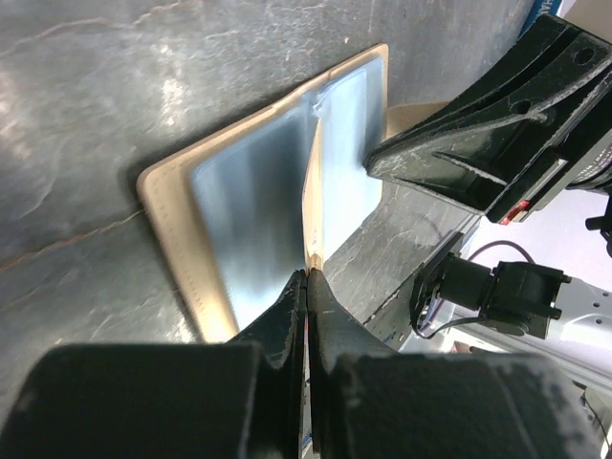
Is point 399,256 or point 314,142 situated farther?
point 399,256

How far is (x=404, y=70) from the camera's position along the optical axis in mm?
238

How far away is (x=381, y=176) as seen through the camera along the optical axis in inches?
8.13

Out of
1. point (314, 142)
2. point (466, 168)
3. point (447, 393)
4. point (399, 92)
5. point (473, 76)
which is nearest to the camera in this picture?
point (447, 393)

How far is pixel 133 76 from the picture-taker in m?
0.10

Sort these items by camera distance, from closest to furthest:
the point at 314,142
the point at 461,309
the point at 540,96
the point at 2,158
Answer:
the point at 2,158 < the point at 314,142 < the point at 540,96 < the point at 461,309

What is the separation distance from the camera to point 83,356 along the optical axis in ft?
0.11

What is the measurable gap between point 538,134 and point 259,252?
0.520ft

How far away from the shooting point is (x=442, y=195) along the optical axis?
21.8cm

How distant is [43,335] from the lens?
100mm

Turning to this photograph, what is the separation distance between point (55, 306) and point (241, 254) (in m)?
0.06

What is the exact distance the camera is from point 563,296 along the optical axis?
1.390ft

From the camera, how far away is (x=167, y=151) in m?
0.12

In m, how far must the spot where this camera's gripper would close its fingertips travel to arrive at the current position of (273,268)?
0.03

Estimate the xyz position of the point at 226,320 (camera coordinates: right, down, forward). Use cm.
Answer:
(-3.5, 3.7, 15.4)

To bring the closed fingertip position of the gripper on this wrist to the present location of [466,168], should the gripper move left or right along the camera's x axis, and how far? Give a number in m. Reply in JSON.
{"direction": "right", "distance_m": 0.088}

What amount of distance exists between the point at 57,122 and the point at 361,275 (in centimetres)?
23.5

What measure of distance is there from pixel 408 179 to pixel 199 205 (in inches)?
5.13

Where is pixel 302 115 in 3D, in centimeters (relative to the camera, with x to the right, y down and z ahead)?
(-0.4, -4.7, 15.4)

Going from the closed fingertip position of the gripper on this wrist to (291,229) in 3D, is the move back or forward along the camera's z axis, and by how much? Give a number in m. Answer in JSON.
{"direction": "forward", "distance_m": 0.023}

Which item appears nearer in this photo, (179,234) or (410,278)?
(179,234)

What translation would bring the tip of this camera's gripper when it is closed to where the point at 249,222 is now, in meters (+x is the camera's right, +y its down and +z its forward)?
(-0.022, -0.023, -0.004)

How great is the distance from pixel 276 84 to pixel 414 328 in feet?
1.23

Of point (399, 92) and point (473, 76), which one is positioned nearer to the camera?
point (399, 92)

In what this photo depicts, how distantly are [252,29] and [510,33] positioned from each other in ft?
1.54

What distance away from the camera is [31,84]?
81 millimetres

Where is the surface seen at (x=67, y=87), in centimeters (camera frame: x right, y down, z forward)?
(-5.7, -3.4, 8.7)
